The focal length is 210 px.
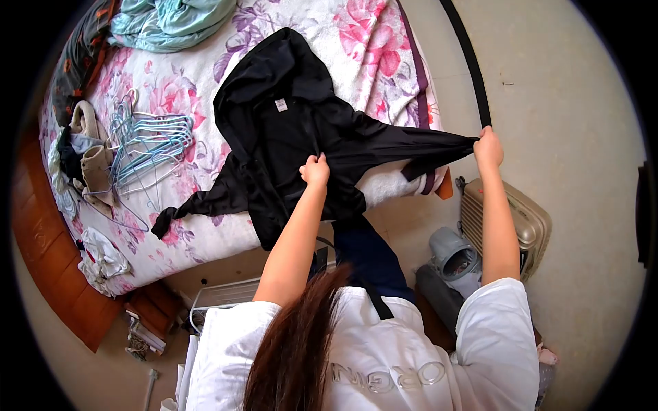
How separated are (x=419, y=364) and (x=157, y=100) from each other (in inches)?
30.98

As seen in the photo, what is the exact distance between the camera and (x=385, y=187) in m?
0.54

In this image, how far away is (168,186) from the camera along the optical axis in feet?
1.62

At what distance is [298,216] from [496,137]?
18.05 inches

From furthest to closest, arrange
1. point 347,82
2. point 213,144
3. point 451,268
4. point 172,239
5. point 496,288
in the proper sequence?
point 451,268, point 172,239, point 213,144, point 347,82, point 496,288

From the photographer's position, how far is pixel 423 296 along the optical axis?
1.29 meters

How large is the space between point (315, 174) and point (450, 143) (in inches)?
12.58

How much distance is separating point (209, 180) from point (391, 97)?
0.51 m

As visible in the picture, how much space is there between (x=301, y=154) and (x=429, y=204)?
1107 millimetres

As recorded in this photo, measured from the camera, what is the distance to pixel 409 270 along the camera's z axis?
1445 mm

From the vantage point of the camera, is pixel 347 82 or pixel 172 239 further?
pixel 172 239

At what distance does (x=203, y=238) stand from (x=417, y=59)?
2.655 ft

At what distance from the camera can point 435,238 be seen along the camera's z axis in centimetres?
130.7

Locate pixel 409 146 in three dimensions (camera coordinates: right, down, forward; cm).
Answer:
(17.7, -15.4, 43.8)

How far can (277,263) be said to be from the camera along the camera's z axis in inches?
12.46

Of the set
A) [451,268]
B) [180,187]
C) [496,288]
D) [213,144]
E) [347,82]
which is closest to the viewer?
[496,288]

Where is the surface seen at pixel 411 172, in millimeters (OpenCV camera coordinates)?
(211, -111, 516)

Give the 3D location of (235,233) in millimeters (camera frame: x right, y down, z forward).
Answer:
(-291, 59, 594)

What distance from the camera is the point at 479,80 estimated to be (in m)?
0.78

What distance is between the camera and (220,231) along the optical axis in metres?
0.58

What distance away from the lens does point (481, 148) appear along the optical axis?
1.135 feet

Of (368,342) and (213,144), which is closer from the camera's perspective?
(368,342)

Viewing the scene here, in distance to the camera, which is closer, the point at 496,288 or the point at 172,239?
the point at 496,288
